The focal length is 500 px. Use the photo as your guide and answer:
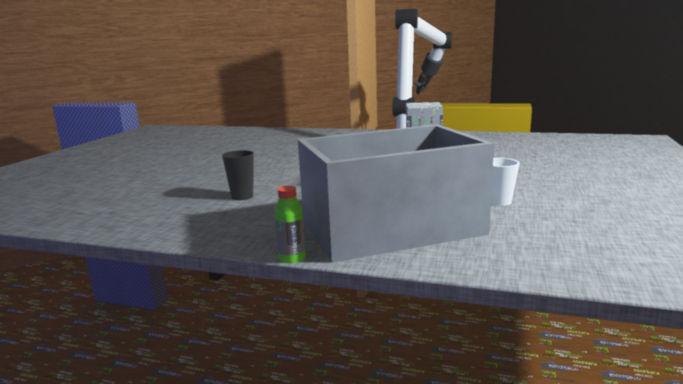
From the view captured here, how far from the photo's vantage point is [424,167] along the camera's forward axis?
2.726 feet

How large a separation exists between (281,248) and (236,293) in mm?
1828

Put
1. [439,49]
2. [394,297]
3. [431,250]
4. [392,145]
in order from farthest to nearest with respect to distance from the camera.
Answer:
[394,297], [439,49], [392,145], [431,250]

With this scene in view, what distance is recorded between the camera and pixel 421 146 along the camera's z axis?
1031 mm

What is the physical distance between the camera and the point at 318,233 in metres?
0.90

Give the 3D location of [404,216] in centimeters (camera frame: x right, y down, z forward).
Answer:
(10.6, 4.1, 84.6)

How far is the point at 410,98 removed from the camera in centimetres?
147.7

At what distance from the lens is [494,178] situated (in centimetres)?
103.6

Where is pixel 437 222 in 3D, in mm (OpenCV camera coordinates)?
(166, 52, 869)

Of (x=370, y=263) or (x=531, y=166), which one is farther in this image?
(x=531, y=166)

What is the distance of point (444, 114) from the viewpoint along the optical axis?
7.194 feet

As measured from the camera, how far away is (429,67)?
1.80 meters

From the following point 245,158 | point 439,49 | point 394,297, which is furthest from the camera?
point 394,297

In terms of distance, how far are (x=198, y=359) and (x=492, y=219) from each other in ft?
5.00

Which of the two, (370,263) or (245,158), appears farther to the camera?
(245,158)

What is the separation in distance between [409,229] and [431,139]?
257 mm

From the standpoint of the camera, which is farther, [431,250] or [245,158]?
[245,158]

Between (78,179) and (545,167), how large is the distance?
1.26m

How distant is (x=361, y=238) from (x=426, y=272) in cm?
12.1

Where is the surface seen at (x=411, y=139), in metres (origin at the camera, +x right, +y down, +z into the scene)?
(0.142, -0.106, 1.019)

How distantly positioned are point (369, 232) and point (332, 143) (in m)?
0.22

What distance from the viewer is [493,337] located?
6.933ft

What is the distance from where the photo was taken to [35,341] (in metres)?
2.22
